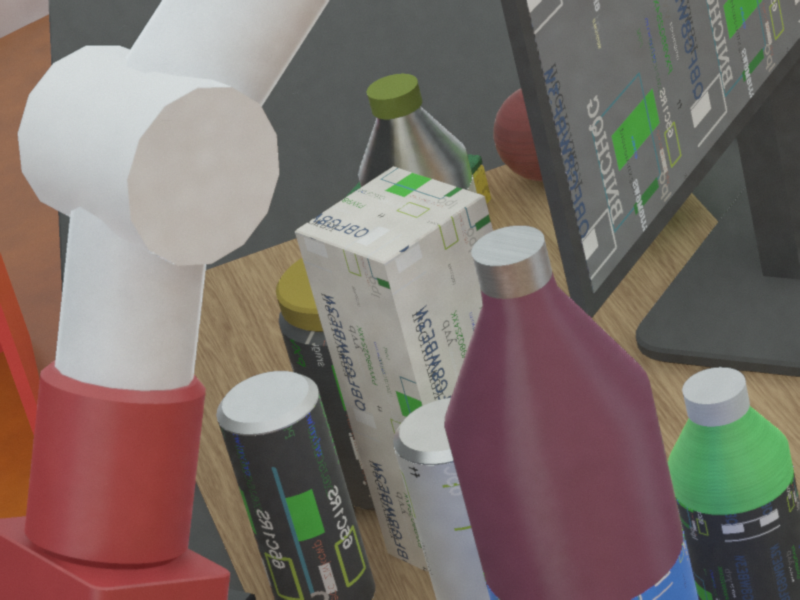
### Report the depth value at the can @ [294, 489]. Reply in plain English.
It's 1.41 m away.

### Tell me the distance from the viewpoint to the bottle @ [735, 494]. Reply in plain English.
It's about 1.32 m away.

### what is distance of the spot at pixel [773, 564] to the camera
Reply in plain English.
Depth: 1.35 m.

